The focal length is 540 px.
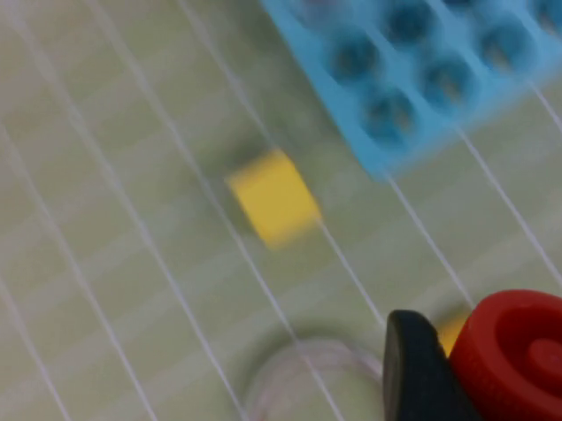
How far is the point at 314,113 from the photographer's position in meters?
0.333

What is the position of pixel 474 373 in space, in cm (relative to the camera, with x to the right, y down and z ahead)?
(3.3, 2.8, 9.2)

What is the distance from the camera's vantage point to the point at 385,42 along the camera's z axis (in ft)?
0.921

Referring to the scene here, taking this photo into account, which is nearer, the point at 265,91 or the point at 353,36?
the point at 353,36

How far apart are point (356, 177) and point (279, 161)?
56 mm

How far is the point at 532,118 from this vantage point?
12.48 inches

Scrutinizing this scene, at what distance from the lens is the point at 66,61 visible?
14.10 inches

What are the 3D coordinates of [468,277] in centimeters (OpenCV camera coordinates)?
(10.8, 3.8, 31.0)

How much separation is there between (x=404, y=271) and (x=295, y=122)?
11.2cm

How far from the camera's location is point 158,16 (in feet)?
1.156

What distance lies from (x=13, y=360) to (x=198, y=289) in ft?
0.414

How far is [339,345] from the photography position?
29.8 cm

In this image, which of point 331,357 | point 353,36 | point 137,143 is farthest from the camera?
point 137,143

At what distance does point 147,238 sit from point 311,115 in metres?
0.128

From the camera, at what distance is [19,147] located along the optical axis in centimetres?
35.7

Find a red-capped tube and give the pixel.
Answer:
(519,356)

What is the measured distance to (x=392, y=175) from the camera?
0.323 meters
